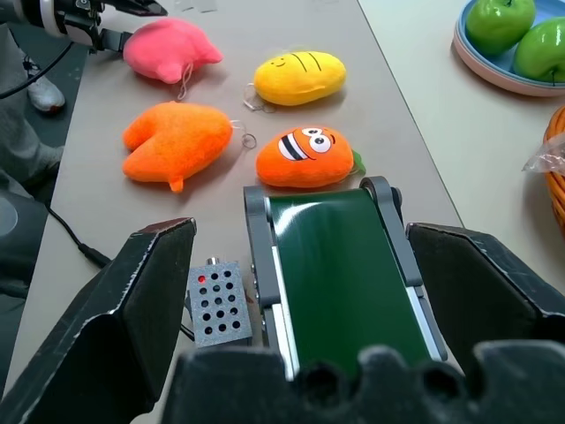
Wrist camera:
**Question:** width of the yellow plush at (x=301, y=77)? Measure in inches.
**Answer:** 2.2in.

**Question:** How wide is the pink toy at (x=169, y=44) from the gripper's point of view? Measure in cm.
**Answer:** 9.1cm.

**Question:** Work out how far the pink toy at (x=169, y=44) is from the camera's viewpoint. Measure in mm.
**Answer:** 383mm.

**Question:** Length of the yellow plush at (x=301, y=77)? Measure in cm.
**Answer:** 10.5cm.

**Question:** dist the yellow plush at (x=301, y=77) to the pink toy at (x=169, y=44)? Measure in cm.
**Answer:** 15.0cm.

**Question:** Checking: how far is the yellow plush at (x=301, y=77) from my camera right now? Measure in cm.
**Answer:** 37.7cm.

